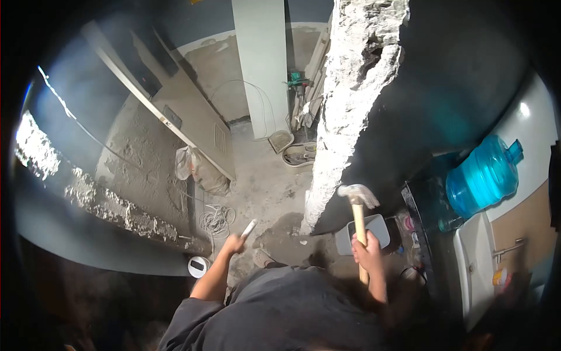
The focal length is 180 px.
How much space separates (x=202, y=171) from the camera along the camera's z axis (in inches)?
52.39

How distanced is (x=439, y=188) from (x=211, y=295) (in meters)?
0.99

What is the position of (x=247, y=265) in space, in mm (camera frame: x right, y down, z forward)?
(-362, 679, 1401)

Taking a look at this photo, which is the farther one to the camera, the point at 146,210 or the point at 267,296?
the point at 146,210

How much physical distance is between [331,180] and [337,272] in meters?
1.11

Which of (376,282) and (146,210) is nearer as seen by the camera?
(376,282)

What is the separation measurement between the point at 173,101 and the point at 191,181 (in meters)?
1.00

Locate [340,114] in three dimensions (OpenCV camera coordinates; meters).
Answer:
(0.104, -0.147, 0.342)

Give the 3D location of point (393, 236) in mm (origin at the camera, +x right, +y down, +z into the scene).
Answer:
(941, 458, 1390)

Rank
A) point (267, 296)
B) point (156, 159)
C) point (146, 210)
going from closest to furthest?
1. point (267, 296)
2. point (146, 210)
3. point (156, 159)

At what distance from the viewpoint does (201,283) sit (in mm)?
389

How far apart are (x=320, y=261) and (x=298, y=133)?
4.729ft

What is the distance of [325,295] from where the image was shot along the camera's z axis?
30.6cm

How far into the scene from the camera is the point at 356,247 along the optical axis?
438 millimetres

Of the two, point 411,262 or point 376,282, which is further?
point 411,262

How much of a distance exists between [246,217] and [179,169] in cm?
77.2

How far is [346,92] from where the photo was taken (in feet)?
0.96

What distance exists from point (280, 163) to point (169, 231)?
128.0cm

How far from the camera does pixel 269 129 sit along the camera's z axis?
186.2 centimetres

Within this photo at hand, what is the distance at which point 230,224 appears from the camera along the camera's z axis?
162.8 centimetres

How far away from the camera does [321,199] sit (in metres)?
0.72

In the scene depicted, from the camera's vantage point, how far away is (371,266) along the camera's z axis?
1.283ft

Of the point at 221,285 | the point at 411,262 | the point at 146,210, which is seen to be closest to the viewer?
the point at 221,285
